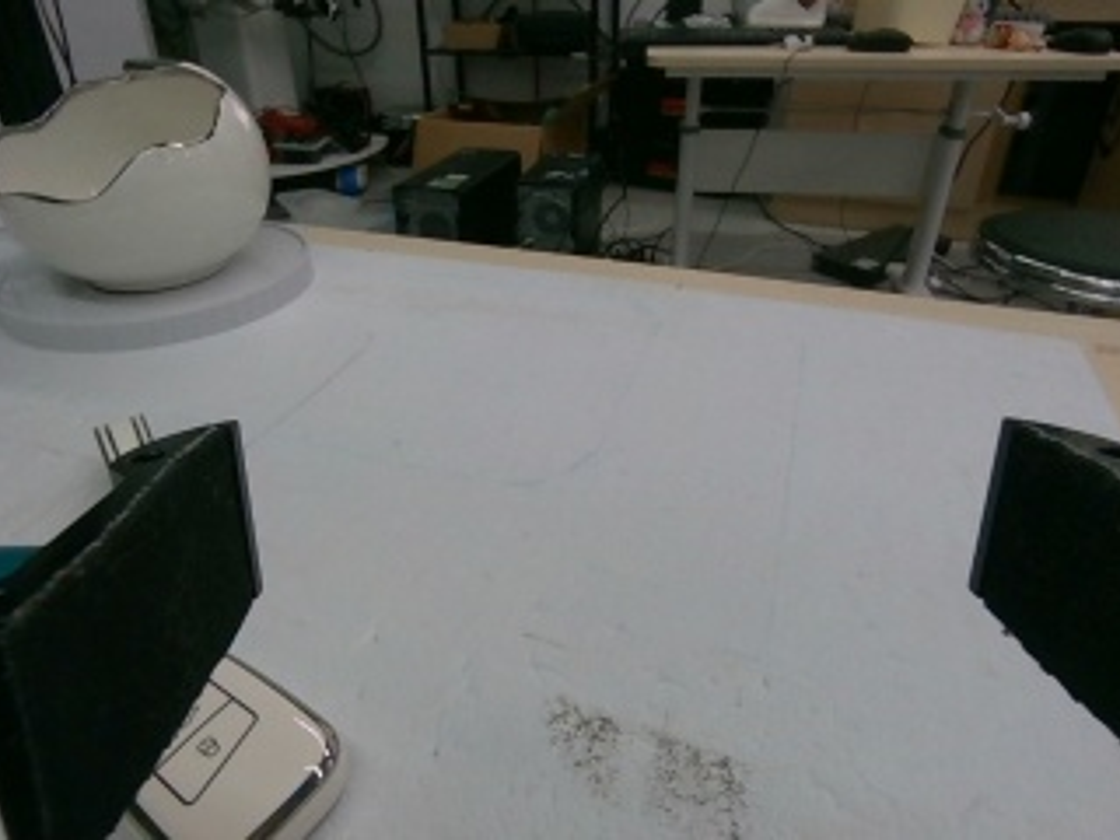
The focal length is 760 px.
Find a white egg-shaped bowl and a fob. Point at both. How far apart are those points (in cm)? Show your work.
White egg-shaped bowl: at (127, 180), depth ≈ 34.7 cm
Fob: at (246, 778), depth ≈ 16.2 cm
Offset in the image plane ≈ 22.4 cm
Depth offset = 34.7 − 16.2 = 18.5 cm
Straight-line distance = √(offset in the image plane² + depth offset²) = √(22.4² + 18.5²) = 29.1 cm
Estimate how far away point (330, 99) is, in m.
2.841
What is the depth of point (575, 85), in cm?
295.2
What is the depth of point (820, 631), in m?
0.213
